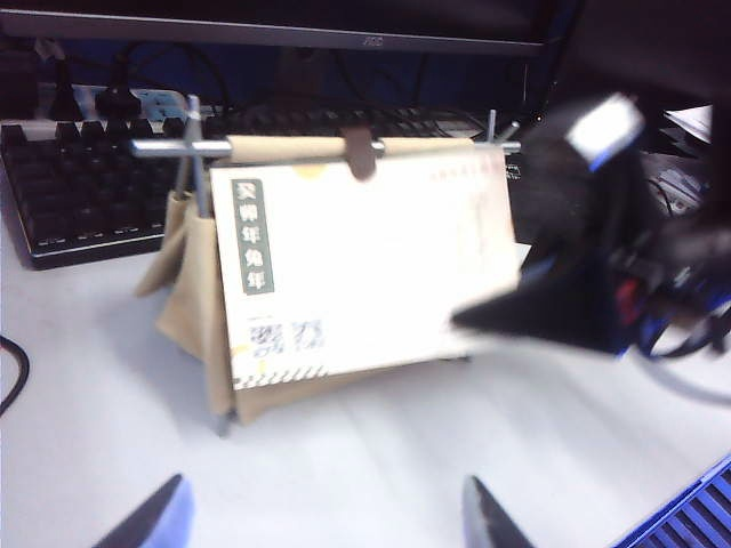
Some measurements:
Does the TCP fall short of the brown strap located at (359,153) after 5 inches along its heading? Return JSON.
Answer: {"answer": true}
